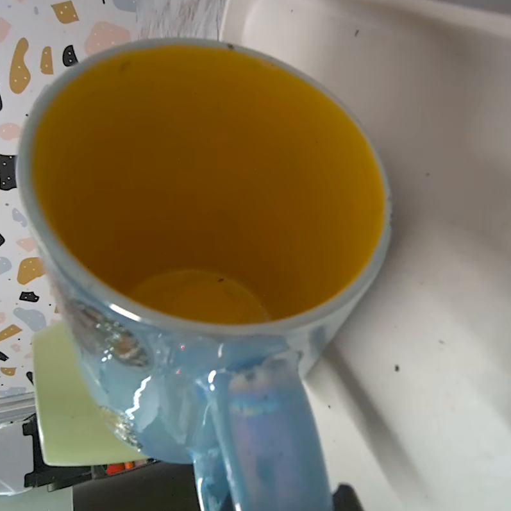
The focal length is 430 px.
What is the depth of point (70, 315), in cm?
8.9
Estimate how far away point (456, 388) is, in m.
0.110
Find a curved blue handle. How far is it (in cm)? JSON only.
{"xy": [258, 398], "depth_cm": 8.4}
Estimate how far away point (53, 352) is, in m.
0.188
